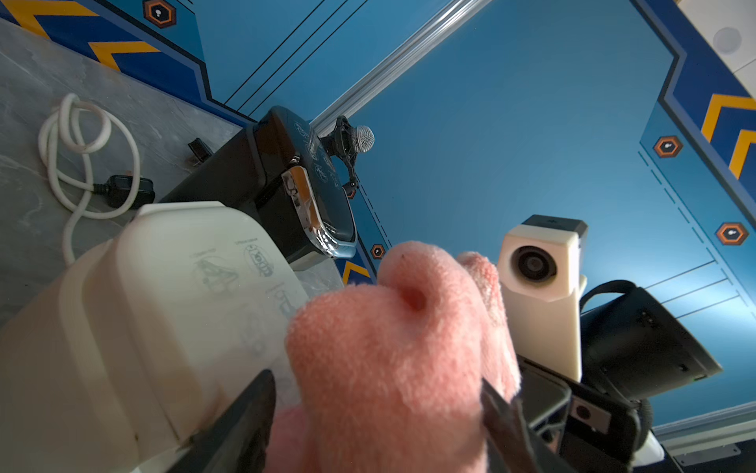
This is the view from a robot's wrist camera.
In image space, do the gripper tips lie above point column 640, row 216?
no
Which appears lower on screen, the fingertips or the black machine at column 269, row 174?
the fingertips
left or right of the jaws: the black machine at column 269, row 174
left
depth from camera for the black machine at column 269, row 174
30.7 cm
